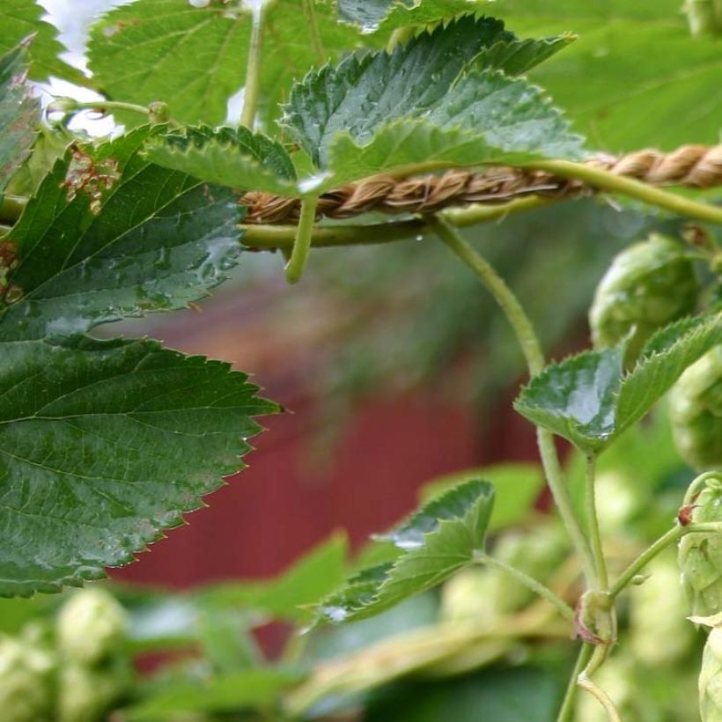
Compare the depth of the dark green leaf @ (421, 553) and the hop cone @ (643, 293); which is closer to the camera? The dark green leaf
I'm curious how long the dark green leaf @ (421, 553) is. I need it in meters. 0.046 meters
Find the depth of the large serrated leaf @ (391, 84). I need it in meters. 0.350 meters
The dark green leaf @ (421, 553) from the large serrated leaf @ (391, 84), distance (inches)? 3.8 inches
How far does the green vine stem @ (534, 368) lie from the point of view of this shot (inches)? 15.3 inches
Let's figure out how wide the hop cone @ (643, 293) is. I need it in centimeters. 2.1 centimeters
